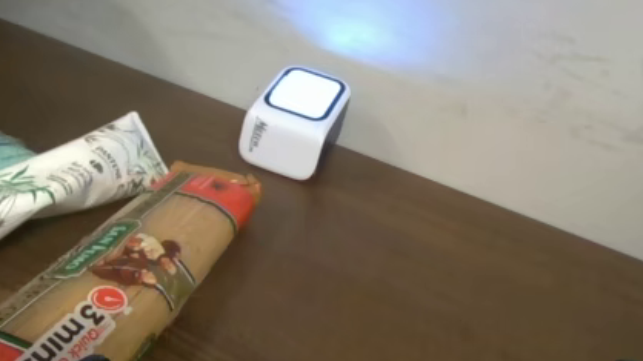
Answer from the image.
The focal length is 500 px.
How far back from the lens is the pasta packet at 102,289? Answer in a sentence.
The camera is separated from the pasta packet at 102,289 by 299 mm.
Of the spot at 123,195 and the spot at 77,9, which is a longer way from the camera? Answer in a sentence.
For the spot at 123,195 versus the spot at 77,9, the deeper object is the spot at 77,9.
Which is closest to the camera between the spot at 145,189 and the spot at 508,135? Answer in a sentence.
Out of the spot at 145,189 and the spot at 508,135, closest to the camera is the spot at 145,189.
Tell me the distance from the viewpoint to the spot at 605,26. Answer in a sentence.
The distance between the camera and the spot at 605,26 comes out to 501 mm.
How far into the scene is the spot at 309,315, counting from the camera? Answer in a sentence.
The estimated depth of the spot at 309,315 from the camera is 367 mm.
